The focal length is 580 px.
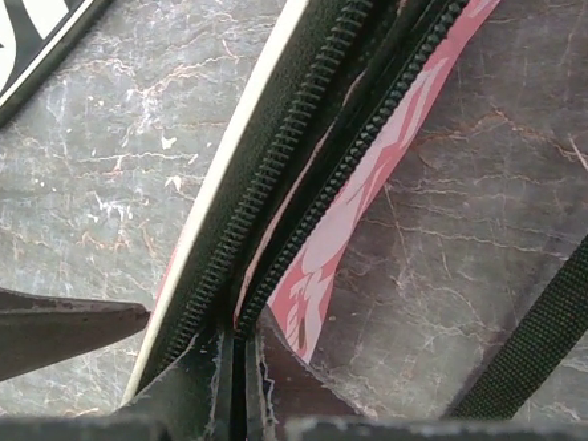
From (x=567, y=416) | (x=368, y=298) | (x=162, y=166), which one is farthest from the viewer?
(x=162, y=166)

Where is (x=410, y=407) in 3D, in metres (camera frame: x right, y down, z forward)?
(0.053, 0.085, 0.263)

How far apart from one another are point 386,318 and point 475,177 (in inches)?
2.93

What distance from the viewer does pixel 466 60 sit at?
0.844 ft

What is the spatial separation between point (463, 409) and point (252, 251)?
180 mm

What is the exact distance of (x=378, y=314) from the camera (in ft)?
0.893

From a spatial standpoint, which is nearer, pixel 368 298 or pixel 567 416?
pixel 567 416

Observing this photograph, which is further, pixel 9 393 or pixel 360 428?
pixel 9 393

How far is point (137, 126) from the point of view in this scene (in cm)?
35.1

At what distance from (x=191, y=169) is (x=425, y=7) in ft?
0.810

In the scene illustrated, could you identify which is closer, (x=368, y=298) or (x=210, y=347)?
(x=210, y=347)

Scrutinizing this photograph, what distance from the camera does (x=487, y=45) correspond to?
25.4 centimetres

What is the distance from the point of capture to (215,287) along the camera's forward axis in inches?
4.43

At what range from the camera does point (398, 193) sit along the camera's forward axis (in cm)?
27.0

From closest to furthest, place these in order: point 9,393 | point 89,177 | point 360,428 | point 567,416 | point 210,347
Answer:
point 360,428
point 210,347
point 567,416
point 89,177
point 9,393

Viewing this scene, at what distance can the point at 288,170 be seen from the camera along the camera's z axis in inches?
4.04

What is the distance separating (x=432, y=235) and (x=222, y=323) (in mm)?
161

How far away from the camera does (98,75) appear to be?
36.9 centimetres

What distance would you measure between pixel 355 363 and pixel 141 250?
150mm

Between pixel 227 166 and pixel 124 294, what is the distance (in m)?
0.273

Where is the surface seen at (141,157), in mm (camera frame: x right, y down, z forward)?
(-94, -39, 349)

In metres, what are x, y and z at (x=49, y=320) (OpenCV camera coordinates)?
(-0.076, 0.031, 0.172)

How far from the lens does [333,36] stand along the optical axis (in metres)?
0.093
